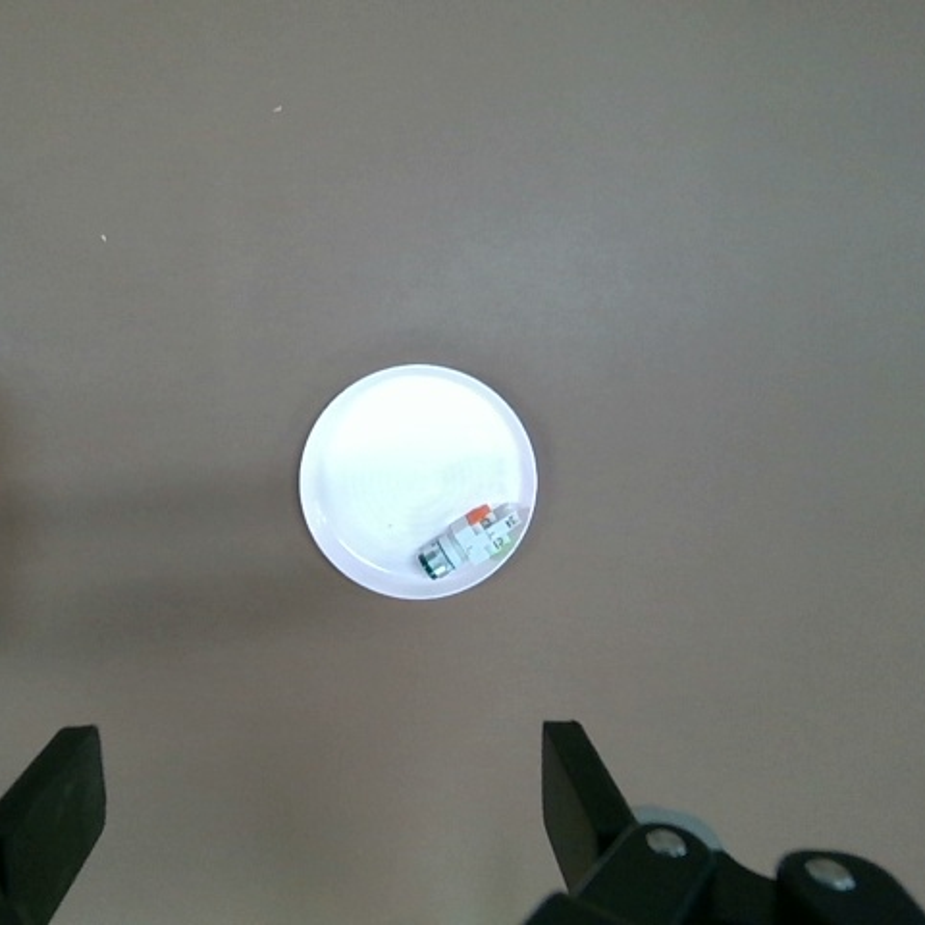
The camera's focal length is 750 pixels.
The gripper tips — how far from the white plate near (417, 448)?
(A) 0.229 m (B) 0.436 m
(B)
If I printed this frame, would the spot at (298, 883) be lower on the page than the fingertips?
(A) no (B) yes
(B)
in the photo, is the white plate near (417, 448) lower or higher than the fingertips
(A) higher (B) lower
(A)
